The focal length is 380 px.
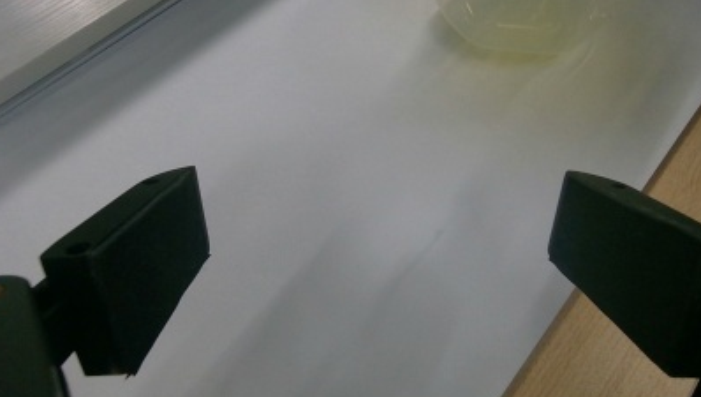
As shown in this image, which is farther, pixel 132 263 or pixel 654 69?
pixel 654 69

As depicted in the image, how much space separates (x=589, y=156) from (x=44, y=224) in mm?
218

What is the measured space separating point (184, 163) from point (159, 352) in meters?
0.075

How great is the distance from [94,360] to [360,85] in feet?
0.468

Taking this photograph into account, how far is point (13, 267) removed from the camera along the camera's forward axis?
145mm

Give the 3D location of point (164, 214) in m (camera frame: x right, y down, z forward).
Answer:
(-0.040, 0.003, 0.083)

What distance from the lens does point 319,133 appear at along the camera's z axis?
0.537 feet

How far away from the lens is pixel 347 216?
0.144m

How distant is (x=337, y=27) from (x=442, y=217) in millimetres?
116

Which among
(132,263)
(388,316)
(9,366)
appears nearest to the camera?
(9,366)

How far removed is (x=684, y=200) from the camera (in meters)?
0.153

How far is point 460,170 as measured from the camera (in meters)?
0.150

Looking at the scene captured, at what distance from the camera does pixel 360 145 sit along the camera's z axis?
0.522ft

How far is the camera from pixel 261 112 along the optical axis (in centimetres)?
17.2

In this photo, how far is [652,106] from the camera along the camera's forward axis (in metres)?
0.158

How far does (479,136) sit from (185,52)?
15.1 centimetres

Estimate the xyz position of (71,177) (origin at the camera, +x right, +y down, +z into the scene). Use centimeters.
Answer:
(-11.9, -0.9, 16.2)

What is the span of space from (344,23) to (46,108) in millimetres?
151

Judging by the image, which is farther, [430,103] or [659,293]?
[430,103]

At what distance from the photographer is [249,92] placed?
0.583 ft

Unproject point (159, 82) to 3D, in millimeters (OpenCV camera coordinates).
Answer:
(-93, -57, 186)

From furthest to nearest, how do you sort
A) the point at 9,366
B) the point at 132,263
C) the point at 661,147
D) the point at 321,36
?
1. the point at 321,36
2. the point at 661,147
3. the point at 132,263
4. the point at 9,366
